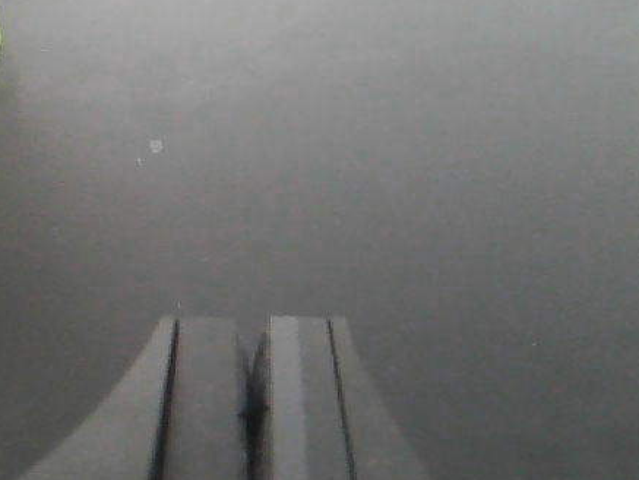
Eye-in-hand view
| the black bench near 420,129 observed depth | 42.6 cm |
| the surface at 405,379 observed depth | 28.1 cm |
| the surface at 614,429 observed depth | 26.5 cm |
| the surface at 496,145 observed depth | 40.9 cm |
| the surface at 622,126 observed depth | 42.1 cm |
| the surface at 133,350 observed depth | 30.6 cm |
